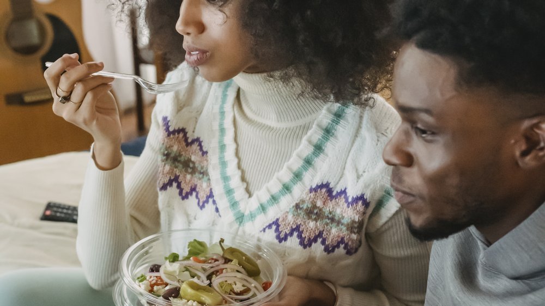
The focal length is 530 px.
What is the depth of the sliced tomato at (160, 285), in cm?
73.7
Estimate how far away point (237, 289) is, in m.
0.739
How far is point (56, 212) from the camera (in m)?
1.396
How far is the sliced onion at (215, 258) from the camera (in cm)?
78.4
